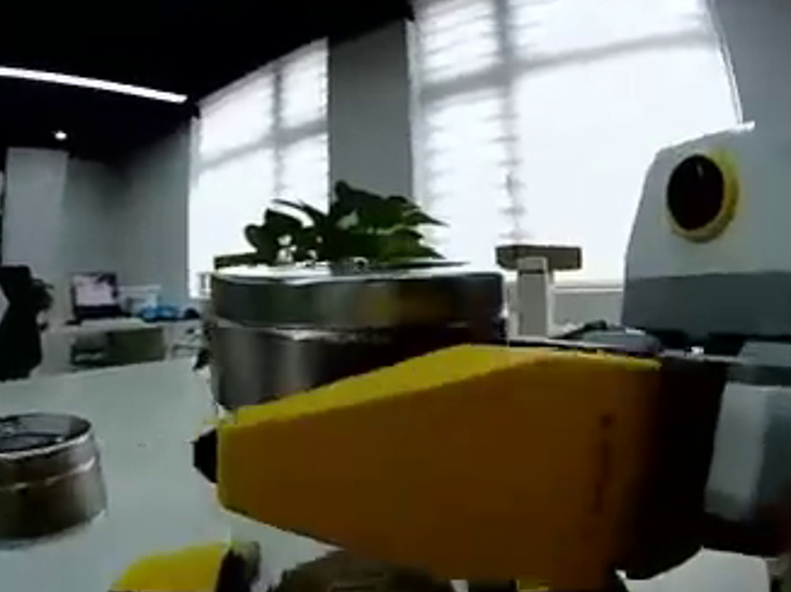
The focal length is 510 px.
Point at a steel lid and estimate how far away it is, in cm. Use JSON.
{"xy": [433, 292], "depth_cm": 7.0}
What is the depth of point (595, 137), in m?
2.104
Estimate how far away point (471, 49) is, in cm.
245.2
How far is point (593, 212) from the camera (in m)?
2.151
